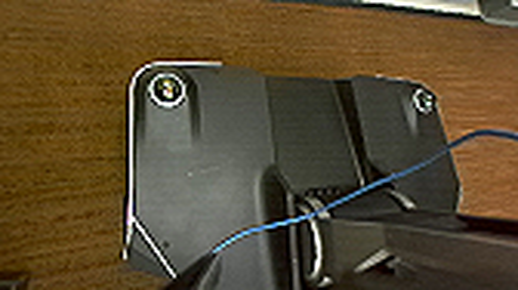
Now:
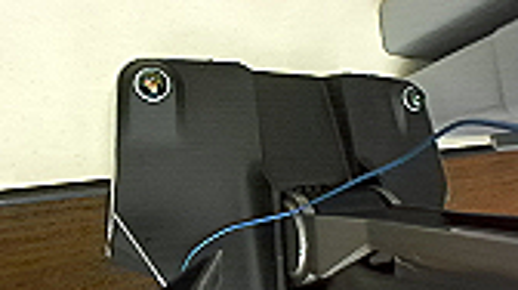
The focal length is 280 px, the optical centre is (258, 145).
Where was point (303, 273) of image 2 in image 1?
[319, 276]
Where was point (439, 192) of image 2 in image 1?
[452, 193]
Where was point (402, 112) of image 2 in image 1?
[414, 115]
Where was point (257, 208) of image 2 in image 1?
[272, 211]
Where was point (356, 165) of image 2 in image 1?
[368, 168]
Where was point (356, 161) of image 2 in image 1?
[368, 165]
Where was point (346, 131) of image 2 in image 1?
[358, 134]
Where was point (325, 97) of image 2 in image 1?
[337, 100]
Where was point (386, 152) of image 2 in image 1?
[399, 155]
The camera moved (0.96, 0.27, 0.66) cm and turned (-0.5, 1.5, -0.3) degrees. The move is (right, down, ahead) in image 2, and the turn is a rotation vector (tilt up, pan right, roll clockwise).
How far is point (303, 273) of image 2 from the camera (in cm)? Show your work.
In image 1: (319, 276)
Lens distortion: small
Without the rotation = (319, 276) rotated by (0.5, -1.5, 0.3) degrees = (310, 273)
Shift in x = 310 - 303 = 7 px, too small to triangulate
Depth by eye ≈ 36.9 cm
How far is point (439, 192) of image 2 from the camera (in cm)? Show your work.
In image 1: (452, 193)
Lens distortion: small
Without the rotation = (452, 193) rotated by (0.5, -1.5, 0.3) degrees = (441, 191)
Shift in x = 441 - 439 = 2 px, too small to triangulate
Depth by eye ≈ 59.9 cm
